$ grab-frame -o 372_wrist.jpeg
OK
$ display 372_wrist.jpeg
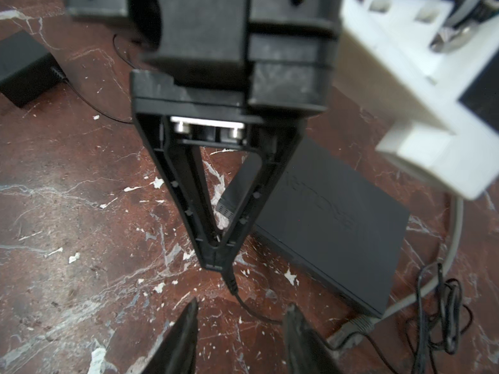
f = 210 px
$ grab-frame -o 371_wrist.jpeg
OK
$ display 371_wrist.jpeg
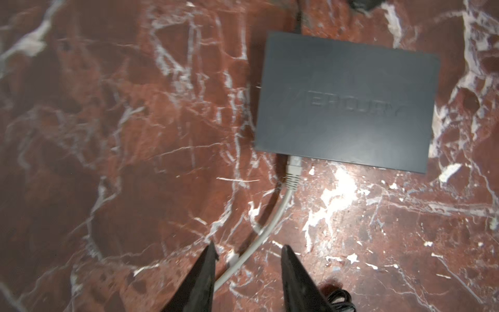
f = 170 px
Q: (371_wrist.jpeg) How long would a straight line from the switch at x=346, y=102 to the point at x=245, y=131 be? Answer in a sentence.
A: The real-world distance between the switch at x=346, y=102 and the point at x=245, y=131 is approximately 0.097 metres.
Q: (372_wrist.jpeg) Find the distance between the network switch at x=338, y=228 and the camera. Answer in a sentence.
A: The camera is separated from the network switch at x=338, y=228 by 0.192 metres.
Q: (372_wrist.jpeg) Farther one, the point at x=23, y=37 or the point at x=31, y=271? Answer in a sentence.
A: Ranking the point at x=23, y=37 and the point at x=31, y=271 by depth, the farther comes out as the point at x=23, y=37.
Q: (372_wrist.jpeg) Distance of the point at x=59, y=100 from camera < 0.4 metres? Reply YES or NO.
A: YES
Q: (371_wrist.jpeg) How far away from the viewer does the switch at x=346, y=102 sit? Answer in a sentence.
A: The switch at x=346, y=102 lies at roughly 0.159 metres from the camera.
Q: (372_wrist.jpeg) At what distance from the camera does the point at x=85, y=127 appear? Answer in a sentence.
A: The point at x=85, y=127 is at a depth of 0.190 metres.
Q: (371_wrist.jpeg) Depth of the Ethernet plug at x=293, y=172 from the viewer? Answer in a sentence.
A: The Ethernet plug at x=293, y=172 has a depth from the camera of 0.166 metres.
